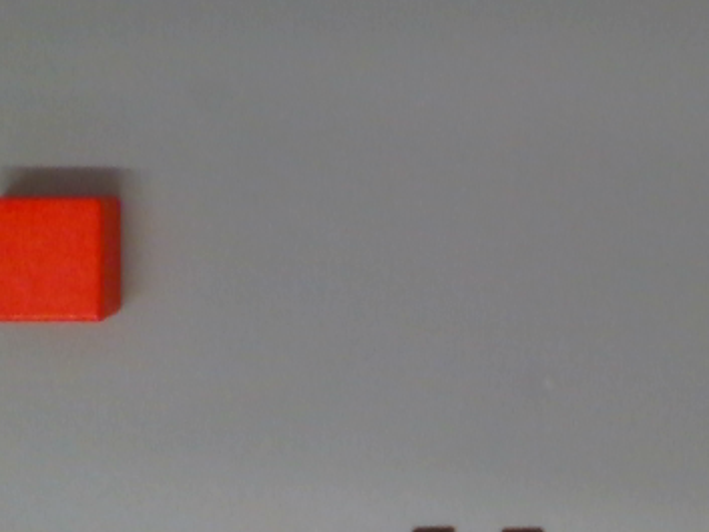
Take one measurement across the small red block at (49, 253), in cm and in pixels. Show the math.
True size ≈ 4.4 cm
Edge pixels: (49, 197), (49, 322)
Apparent size = 322 - 197 = 125 px
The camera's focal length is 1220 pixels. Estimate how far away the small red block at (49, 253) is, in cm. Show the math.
Distance = focal length × true size / apparent size = 1220 × 4.4 / 125 = 42.9 cm
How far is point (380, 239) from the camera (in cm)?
45.6
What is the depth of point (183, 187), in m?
0.459
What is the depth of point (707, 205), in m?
0.453
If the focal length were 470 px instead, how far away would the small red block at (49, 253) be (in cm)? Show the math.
Distance = focal length × true size / apparent size = 470 × 4.4 / 125 = 16.5 cm
